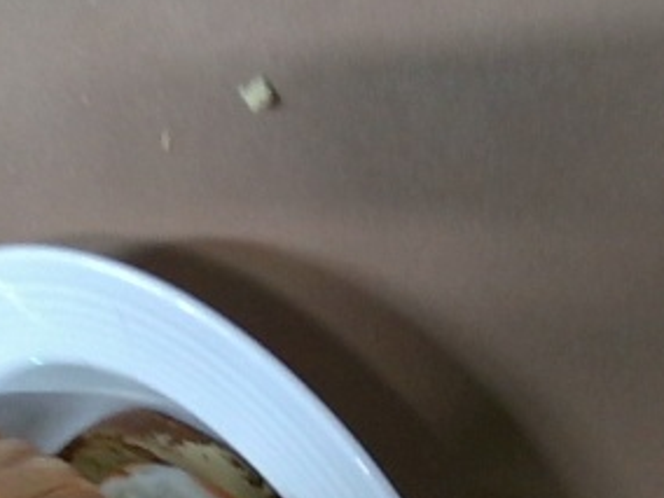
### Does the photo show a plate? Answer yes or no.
Yes

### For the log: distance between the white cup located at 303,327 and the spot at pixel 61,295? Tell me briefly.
This image doesn't seem to have a white cup in it.

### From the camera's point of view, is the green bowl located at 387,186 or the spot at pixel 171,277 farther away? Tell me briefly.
This image doesn't seem to have a green bowl in it.

